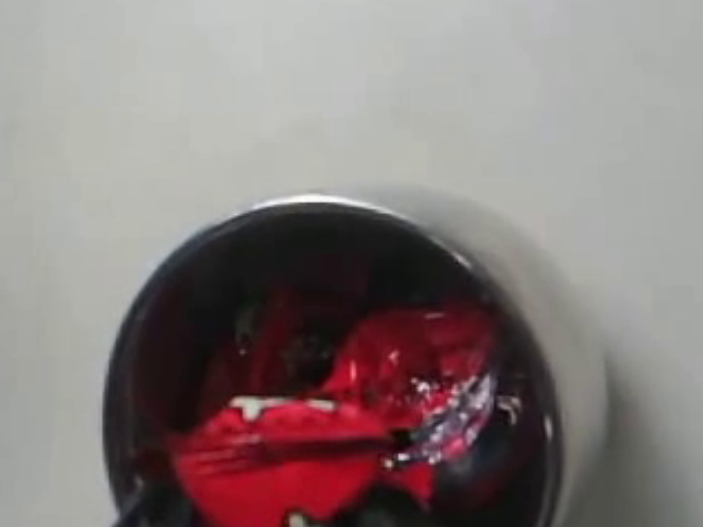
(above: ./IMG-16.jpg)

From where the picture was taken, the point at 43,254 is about twenty-five centimetres away.
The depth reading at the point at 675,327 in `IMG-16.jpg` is twenty-one centimetres.
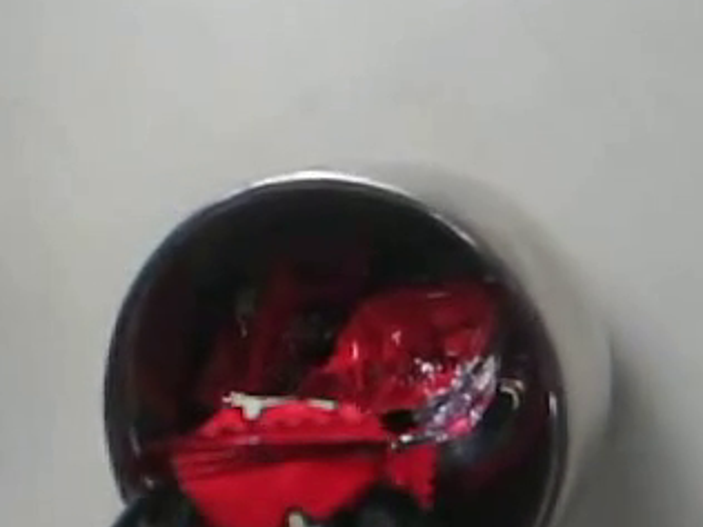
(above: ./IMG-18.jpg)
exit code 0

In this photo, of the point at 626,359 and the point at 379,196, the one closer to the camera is the point at 379,196.
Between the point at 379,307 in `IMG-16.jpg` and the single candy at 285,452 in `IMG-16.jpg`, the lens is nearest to the single candy at 285,452 in `IMG-16.jpg`.
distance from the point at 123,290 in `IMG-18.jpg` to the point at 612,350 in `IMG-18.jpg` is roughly eleven centimetres
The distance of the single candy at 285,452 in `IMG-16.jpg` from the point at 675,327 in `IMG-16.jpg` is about eleven centimetres.
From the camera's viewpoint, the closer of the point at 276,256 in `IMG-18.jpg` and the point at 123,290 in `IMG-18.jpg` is the point at 276,256 in `IMG-18.jpg`.
